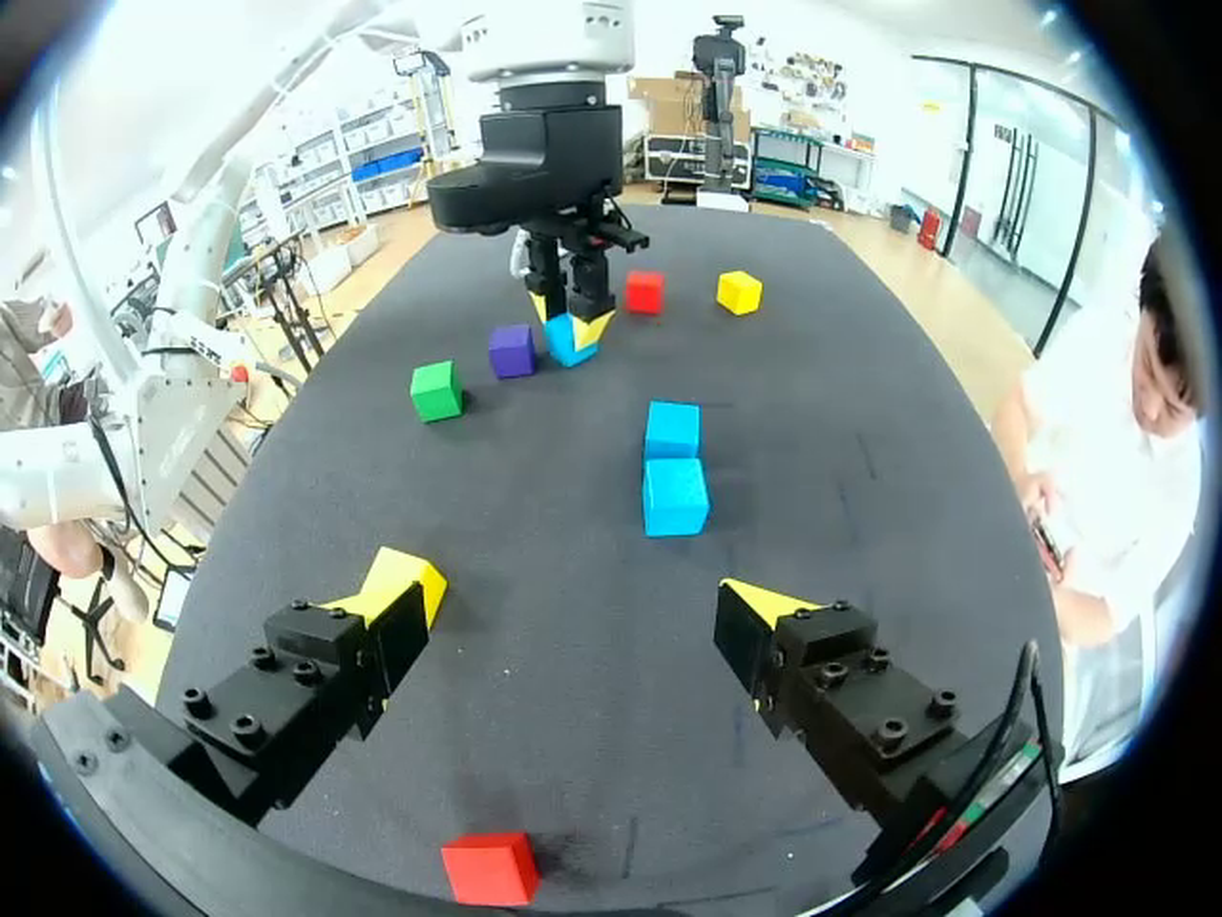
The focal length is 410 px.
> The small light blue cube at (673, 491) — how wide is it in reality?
0.032 meters
